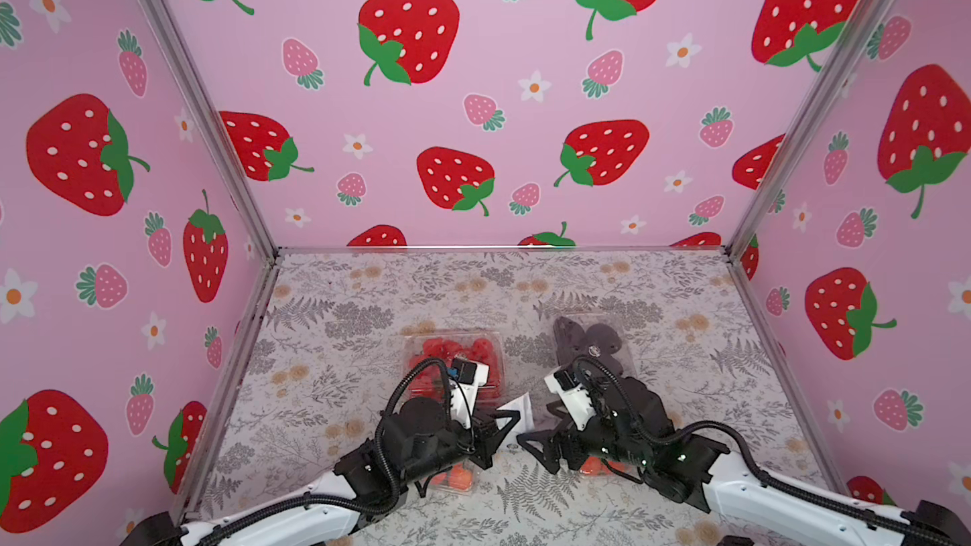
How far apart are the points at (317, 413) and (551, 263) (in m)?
0.643
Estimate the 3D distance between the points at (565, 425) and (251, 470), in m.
0.583
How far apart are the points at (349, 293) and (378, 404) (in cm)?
30.6
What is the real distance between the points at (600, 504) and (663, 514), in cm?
10.8
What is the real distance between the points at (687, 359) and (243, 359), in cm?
95.9
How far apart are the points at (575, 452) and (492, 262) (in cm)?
61.0
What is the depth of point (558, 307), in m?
1.127
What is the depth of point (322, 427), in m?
0.943
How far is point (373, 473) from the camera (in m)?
0.611
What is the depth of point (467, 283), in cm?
117.4
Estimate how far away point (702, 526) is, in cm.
82.9
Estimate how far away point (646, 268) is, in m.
1.210
